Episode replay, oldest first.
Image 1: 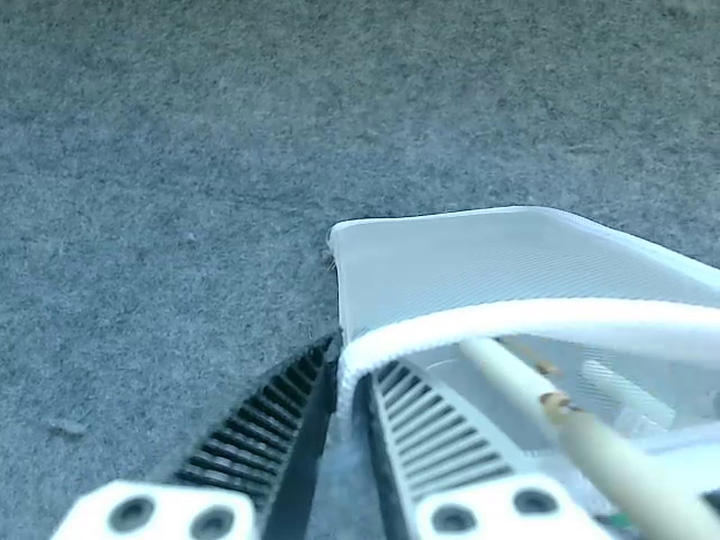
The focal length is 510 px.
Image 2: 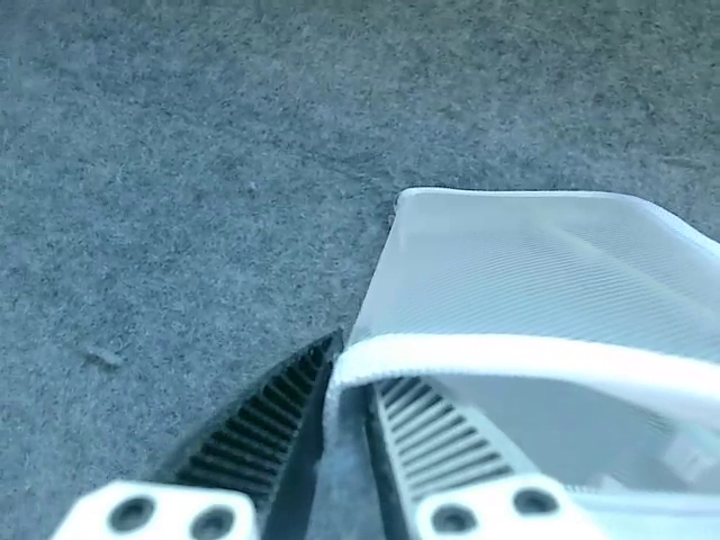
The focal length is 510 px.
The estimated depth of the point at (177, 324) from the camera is 29.9 centimetres.
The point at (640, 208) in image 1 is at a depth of 29.0 centimetres.
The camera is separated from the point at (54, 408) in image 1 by 30.6 centimetres.
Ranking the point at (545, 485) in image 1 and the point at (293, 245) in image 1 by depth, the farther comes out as the point at (293, 245) in image 1.
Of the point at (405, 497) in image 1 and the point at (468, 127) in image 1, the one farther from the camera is the point at (468, 127) in image 1.
